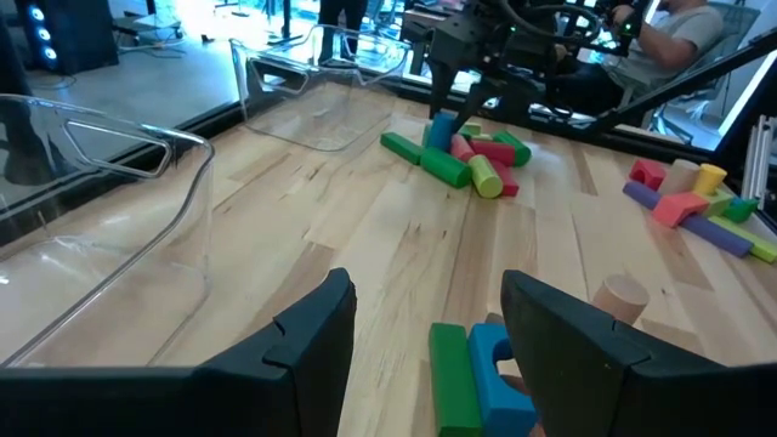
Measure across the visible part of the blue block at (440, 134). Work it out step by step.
Actual size ≈ 4.6 cm
Endpoints: (437, 149), (445, 113)
Apparent size = √((445 − 437)² + (149 − 113)²) = 37 px
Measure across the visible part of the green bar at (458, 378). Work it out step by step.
Actual size ≈ 2.6 cm
Endpoints: (432, 382), (473, 377)
Apparent size = √((473 − 432)² + (382 − 377)²) = 41 px
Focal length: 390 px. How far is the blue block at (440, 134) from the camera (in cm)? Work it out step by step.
Depth = focal length × actual size / apparent size = 390 × 4.6 / 37 = 48.5 cm
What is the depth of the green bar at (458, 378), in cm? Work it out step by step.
Depth = focal length × actual size / apparent size = 390 × 2.6 / 41 = 24.7 cm
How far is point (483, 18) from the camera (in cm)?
44.0
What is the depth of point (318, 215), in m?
0.390
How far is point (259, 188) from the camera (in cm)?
41.2
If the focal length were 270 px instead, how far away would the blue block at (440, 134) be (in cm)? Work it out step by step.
Depth = focal length × actual size / apparent size = 270 × 4.6 / 37 = 33.6 cm
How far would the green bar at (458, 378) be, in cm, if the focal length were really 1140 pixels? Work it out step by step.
Depth = focal length × actual size / apparent size = 1140 × 2.6 / 41 = 72.3 cm
